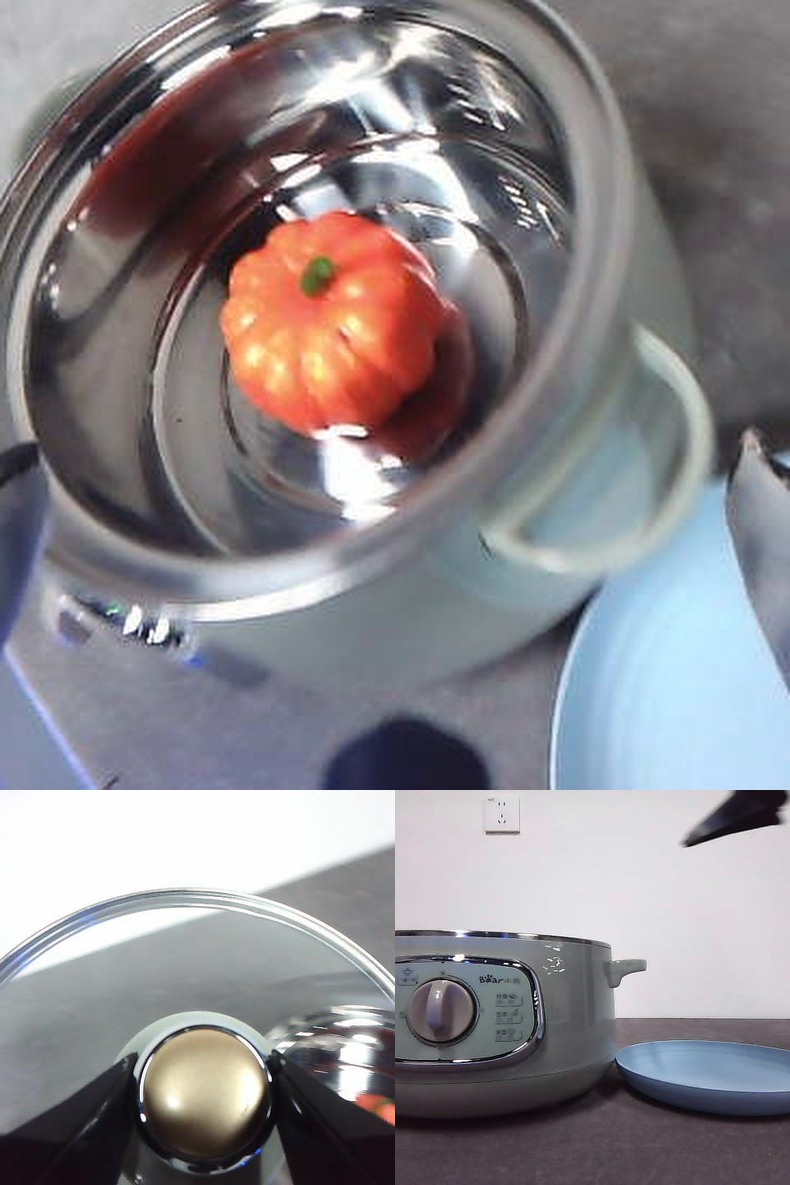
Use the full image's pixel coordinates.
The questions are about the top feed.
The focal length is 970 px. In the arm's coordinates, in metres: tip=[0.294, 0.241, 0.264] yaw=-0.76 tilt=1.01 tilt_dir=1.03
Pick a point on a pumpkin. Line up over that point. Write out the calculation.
Pumpkin: pixel (330, 323)
Going straight down, the gripper lands at: (626, 754)
Offset right in the image ≈ -0.071 m
Offset up in the image ≈ 0.119 m
Image right, in the arm's axes = (cos(yaw), sin(yaw)) = (cos(-0.76), sin(-0.76)) = (0.725, -0.689)
Image up, in the arm's axes = (-sin(yaw), cos(yaw)) = (0.689, 0.725)
Move = offset right · image right + offset up · image up = -0.071 · (0.725, -0.689) + 0.119 · (0.689, 0.725) = (0.031, 0.135) m
Target = tip + move = (0.294, 0.241) + (0.031, 0.135) = (0.325, 0.376) m
Length of the move = √(0.031² + 0.135²) = 0.139 m
Lined up to begin with (within 0.02 m)? 0.139 ≥ 0.02, so no
